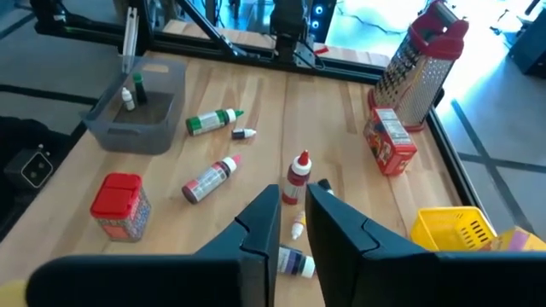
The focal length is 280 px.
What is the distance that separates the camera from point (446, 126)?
2014 mm

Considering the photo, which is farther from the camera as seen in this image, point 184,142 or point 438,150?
point 438,150

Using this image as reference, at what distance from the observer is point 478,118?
2.135 meters

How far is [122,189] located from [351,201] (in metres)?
0.363

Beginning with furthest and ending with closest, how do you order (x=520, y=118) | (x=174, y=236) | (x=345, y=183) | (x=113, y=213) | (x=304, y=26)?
(x=520, y=118) → (x=304, y=26) → (x=345, y=183) → (x=174, y=236) → (x=113, y=213)

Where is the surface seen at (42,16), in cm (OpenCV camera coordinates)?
(-57.4, -33.6, 68.8)

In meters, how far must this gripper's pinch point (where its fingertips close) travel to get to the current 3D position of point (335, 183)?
0.420

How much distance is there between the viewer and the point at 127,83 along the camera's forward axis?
0.565 meters

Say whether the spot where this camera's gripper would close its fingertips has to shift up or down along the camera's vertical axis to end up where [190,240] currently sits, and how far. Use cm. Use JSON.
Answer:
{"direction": "down", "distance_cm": 11.4}

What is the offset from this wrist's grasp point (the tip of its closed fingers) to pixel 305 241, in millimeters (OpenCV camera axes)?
(43, 122, 319)

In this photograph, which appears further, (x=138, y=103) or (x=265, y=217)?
(x=138, y=103)

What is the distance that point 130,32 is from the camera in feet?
2.119

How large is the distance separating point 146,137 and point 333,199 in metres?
0.437

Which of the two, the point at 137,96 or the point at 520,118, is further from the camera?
the point at 520,118

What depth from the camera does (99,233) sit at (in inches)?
15.71

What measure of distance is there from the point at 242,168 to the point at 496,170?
1.980 meters

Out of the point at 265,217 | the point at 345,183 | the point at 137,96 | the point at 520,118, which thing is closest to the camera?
the point at 265,217

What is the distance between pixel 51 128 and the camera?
1.623m

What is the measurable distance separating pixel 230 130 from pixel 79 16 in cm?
56.7

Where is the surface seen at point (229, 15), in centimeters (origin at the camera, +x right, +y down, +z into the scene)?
(-40.7, -133.5, 273.2)

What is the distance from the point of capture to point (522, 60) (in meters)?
2.714

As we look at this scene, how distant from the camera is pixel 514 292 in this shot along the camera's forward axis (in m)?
0.036

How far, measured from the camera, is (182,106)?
587 mm

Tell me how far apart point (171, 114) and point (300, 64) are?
0.388 meters

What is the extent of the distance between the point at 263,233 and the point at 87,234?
432 mm

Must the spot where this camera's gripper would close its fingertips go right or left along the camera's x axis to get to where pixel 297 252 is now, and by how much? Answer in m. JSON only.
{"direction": "right", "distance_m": 0.026}

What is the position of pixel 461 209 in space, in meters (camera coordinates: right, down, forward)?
(0.305, 0.094, 0.439)
